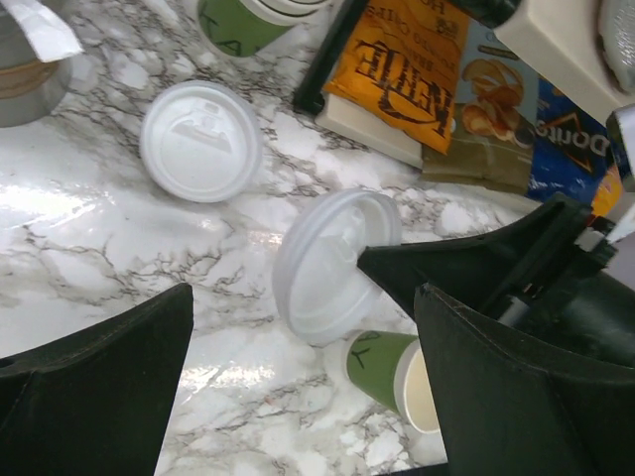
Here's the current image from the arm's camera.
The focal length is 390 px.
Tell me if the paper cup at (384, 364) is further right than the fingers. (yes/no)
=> yes
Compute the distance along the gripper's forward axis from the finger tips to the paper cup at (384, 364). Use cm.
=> 6.5 cm.
